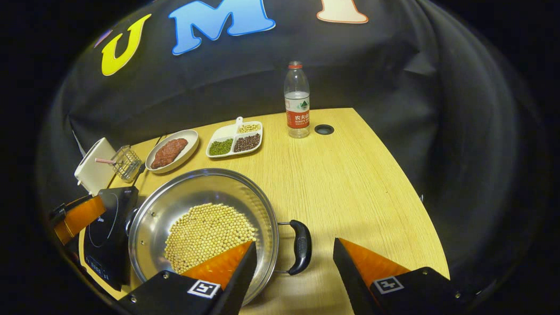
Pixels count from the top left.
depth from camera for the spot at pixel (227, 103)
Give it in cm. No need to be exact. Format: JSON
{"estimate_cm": 56}
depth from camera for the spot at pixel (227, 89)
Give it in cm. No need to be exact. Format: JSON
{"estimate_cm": 52}
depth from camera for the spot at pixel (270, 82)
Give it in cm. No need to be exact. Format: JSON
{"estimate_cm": 51}
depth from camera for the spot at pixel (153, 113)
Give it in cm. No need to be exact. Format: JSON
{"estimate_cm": 54}
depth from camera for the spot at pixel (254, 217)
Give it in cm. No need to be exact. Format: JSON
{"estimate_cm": 26}
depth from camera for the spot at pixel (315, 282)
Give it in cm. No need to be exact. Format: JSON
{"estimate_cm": 17}
